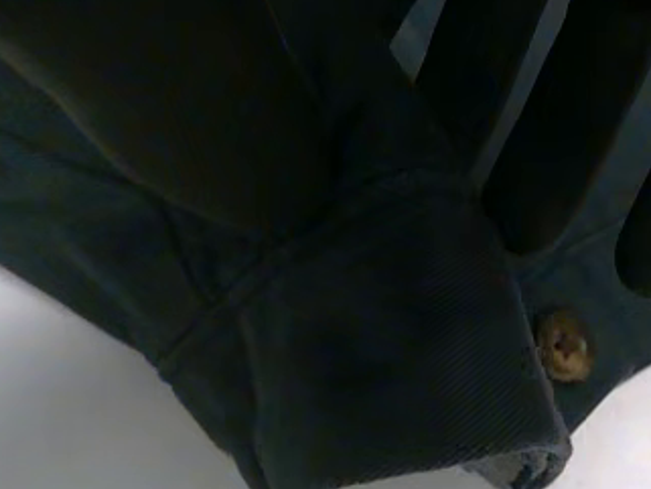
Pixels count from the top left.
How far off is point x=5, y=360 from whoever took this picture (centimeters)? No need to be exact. Point x=5, y=360 sits about 16 cm away.
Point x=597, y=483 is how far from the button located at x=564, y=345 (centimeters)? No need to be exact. Estimated: 4 cm.
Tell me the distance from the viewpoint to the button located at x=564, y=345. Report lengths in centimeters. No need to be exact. About 21 cm from the camera.
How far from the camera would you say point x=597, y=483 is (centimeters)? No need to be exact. Maybe 20 cm.
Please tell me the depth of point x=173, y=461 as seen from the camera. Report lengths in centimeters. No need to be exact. The camera is 16 cm from point x=173, y=461.
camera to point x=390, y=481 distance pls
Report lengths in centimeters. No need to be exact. I'd estimate 18 cm.
